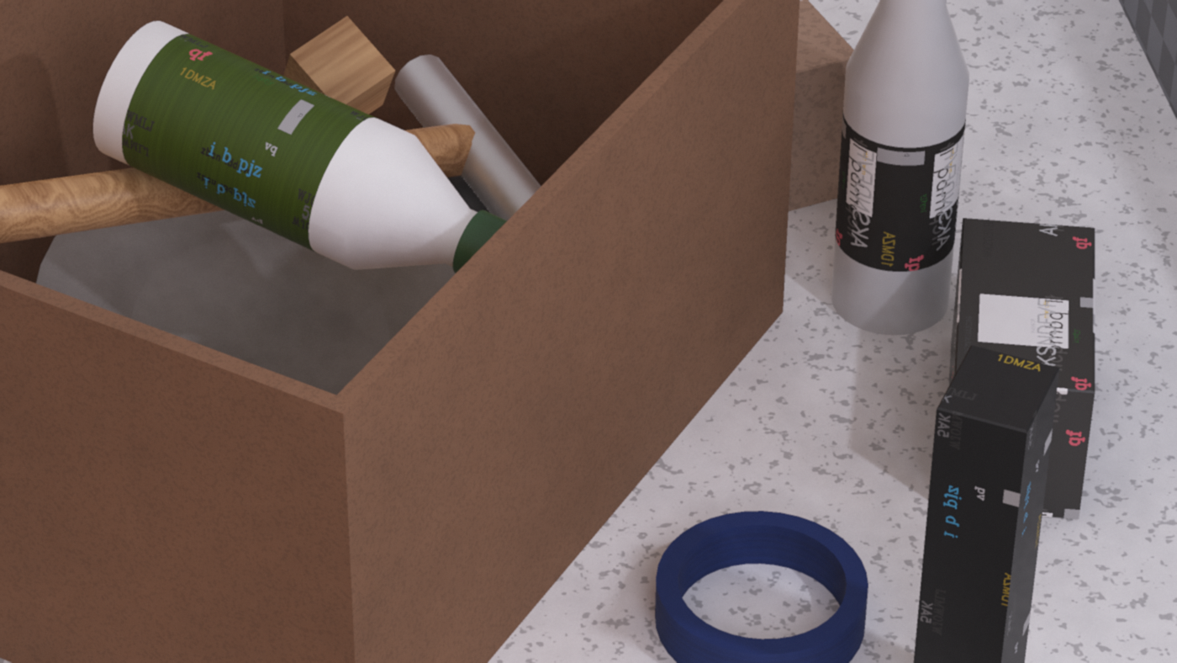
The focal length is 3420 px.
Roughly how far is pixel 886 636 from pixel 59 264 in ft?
1.36

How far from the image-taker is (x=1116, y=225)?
179.5 centimetres

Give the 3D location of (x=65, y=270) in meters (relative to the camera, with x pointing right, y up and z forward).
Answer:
(-0.240, 0.028, 1.570)

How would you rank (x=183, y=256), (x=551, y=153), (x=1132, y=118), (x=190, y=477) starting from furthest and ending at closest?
(x=1132, y=118) → (x=551, y=153) → (x=183, y=256) → (x=190, y=477)

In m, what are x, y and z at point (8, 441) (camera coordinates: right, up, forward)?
(-0.244, -0.046, 1.440)

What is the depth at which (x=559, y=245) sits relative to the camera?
1.46 metres

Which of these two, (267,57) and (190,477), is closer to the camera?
(190,477)

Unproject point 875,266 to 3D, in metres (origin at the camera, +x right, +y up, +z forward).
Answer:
(0.142, 0.032, 1.696)

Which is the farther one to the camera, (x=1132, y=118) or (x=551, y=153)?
(x=1132, y=118)

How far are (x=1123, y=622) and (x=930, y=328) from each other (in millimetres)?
227

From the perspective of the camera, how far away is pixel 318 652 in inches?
55.66

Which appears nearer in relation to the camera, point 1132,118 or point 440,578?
point 440,578

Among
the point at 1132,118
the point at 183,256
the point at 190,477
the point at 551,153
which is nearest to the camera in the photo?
the point at 190,477

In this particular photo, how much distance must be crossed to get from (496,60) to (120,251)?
0.791 feet

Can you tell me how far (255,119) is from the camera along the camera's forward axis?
4.853 feet

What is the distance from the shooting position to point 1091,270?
1635 mm

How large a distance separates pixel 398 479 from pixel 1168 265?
0.54 m

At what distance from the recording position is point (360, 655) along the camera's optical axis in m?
1.41

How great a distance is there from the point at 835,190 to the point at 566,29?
19.7 cm

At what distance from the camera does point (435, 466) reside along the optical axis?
1.42 meters

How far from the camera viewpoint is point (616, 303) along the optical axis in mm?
1535

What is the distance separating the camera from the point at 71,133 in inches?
64.48

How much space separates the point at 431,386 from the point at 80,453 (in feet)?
0.50
